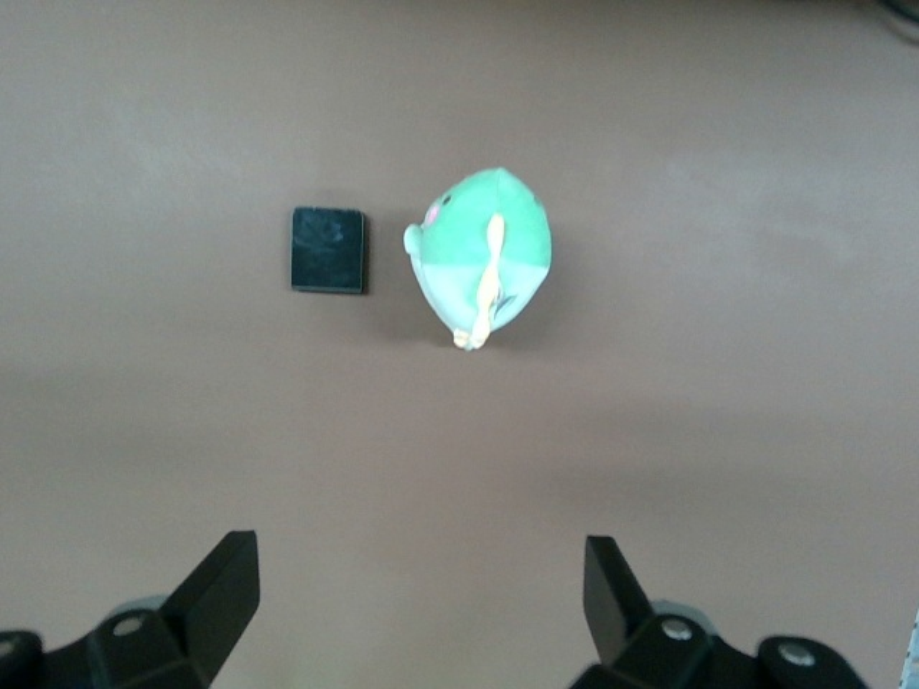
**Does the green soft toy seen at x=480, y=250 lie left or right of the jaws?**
My answer: right.

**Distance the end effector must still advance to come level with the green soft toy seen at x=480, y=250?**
The green soft toy seen at x=480, y=250 is 0.25 meters ahead.

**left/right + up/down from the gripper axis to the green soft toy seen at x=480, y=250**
In the tool frame, pointing the fingers straight at the green soft toy seen at x=480, y=250 calls for a shift of 0.03 meters to the right and 0.10 meters up.

